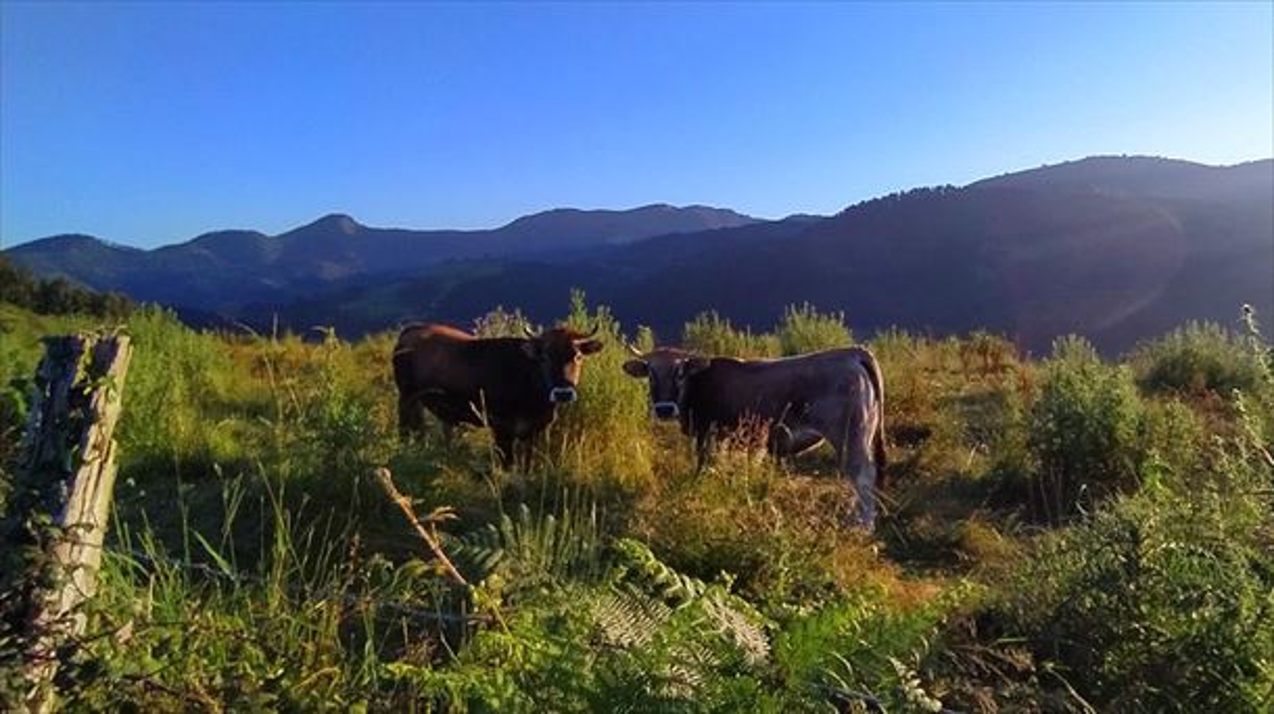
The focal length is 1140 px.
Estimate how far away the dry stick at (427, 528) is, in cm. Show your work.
Opposite edges: (380, 467), (470, 587)
Actual size: about 38.5 cm
Apparent size = sqrt((470 - 380)^2 + (587 - 467)^2) = 150 px
Depth = focal length * actual size / apparent size = 1140 * 38.5 / 150 = 292.6 cm
